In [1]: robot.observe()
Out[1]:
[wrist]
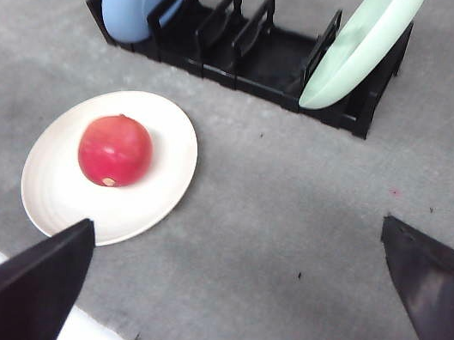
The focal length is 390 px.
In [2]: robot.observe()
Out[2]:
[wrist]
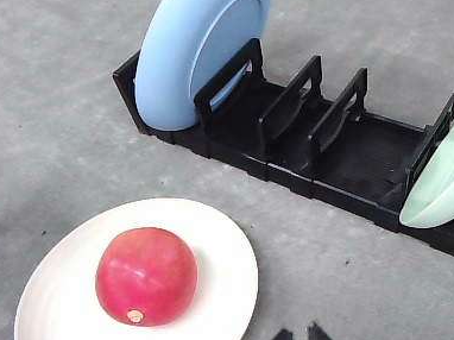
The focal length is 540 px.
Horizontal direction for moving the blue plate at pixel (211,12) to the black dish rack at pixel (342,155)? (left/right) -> right
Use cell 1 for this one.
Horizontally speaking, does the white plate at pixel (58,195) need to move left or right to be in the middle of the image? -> right
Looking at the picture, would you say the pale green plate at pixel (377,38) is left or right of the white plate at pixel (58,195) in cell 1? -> right
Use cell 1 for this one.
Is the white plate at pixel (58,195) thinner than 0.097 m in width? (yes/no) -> No.
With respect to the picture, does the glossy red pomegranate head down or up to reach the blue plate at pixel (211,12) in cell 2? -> up
